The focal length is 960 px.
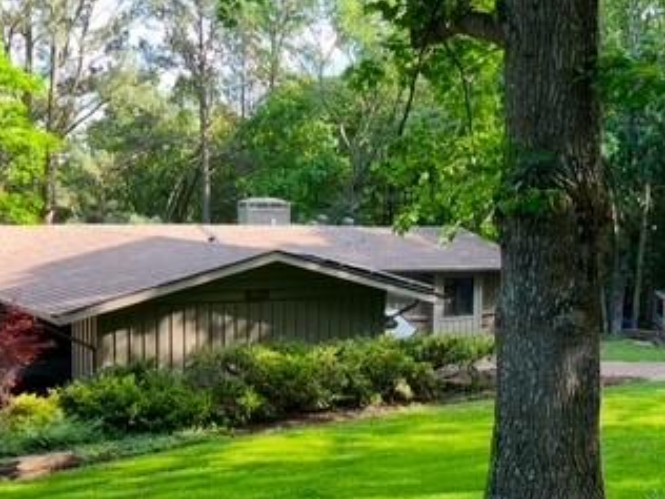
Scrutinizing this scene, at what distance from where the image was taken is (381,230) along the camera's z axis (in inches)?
1045

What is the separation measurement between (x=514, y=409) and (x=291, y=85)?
106ft

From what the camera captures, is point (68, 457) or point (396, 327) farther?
point (396, 327)

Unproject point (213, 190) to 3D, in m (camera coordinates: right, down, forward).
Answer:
(-4.76, -2.31, 39.17)

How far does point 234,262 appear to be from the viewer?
15.3 metres

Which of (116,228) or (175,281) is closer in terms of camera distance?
(175,281)

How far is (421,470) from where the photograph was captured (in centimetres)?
952

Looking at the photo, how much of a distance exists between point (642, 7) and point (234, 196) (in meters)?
18.5

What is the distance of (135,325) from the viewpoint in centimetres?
1510

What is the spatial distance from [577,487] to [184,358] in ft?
36.8

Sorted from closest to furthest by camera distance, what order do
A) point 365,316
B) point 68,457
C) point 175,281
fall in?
point 68,457, point 175,281, point 365,316

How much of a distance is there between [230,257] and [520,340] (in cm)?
1141

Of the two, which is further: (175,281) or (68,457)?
(175,281)

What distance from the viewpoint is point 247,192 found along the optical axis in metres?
36.0

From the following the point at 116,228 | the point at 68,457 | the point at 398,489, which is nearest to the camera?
the point at 398,489

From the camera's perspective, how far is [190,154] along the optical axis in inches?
1490

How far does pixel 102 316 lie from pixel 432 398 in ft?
18.1

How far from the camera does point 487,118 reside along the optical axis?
27.1ft

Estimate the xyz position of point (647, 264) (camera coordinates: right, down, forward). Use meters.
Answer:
(10.39, 0.49, 31.39)

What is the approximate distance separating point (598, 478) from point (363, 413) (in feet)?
32.2

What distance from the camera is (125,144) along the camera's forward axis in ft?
121

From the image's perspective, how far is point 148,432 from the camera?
13290mm

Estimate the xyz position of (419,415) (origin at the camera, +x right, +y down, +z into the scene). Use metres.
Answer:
(1.31, 2.49, 14.15)
